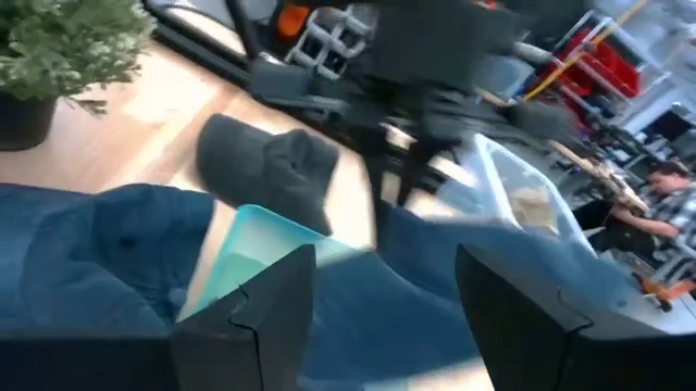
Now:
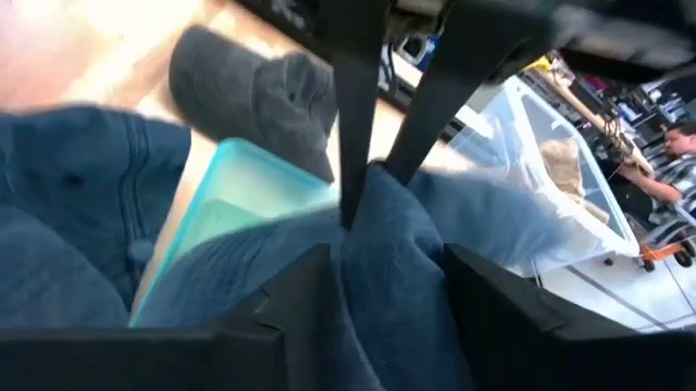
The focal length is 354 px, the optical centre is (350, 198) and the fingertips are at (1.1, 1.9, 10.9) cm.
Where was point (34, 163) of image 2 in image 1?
[102, 230]
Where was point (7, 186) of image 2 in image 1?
[84, 248]
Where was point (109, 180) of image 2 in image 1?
[154, 242]
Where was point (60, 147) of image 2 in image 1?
[120, 216]
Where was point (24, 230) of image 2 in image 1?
[102, 279]
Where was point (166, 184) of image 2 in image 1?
[195, 243]
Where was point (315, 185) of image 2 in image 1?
[317, 239]
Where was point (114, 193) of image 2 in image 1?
[157, 252]
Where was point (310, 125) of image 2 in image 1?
[310, 188]
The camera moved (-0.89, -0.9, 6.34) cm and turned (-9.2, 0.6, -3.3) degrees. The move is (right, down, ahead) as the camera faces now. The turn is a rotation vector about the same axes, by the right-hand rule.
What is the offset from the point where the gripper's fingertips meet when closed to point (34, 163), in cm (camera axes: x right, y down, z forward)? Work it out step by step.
Match in image 1: (102, 230)
Lens distortion: small
With the camera's turn undone = (102, 230) rotated by (9.2, -0.6, 3.3) degrees = (96, 159)
Disparity in x = 96 − 34 = 62 px
Pixels from centre = 96 − 350 = -254 px
Depth = (focal length × move right − pixels from centre × move ahead) / disparity = (354 × (-0.89) − (-254) × 6.34) / 62 = (-315.06 − (-1610.36)) / 62 = 1295.3 / 62 = 20.9 cm
Right of the camera ≈ -18.9 cm
Down from the camera ≈ -2.1 cm
From the fingertips = (right, down, depth) − fingertips = (-18.9, -2.1, 20.9) − (1.1, 1.9, 10.9) = (-20.0, -4.0, 10.0) cm
Would closing now pinch that exact spot? no
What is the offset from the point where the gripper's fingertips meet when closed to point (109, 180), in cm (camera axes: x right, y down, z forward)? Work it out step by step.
Match in image 1: (154, 242)
Lens distortion: small
With the camera's turn undone = (154, 242) rotated by (9.2, -0.6, 3.3) degrees = (149, 174)
Disparity in x = 149 − 109 = 40 px
Pixels from centre = 149 − 350 = -201 px
Depth = (focal length × move right − pixels from centre × move ahead) / disparity = (354 × (-0.89) − (-201) × 6.34) / 40 = (-315.06 − (-1274.34)) / 40 = 959.28 / 40 = 24.0 cm
Right of the camera ≈ -16.6 cm
Down from the camera ≈ -1.2 cm
From the fingertips = (right, down, depth) − fingertips = (-16.6, -1.2, 24.0) − (1.1, 1.9, 10.9) = (-17.7, -3.1, 13.1) cm
Would closing now pinch that exact spot? no
